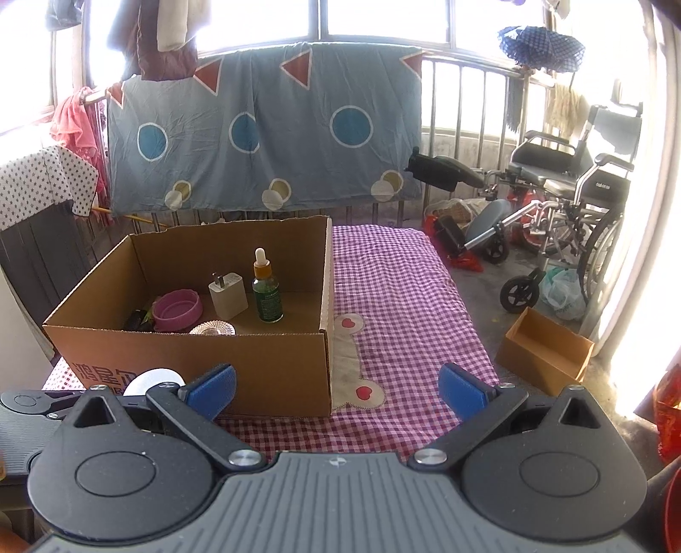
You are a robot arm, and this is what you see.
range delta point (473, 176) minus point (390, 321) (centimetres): 68
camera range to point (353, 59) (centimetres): 119
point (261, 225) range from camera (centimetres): 39
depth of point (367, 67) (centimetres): 122
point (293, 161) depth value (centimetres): 147
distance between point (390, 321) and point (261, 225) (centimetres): 20
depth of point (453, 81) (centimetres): 128
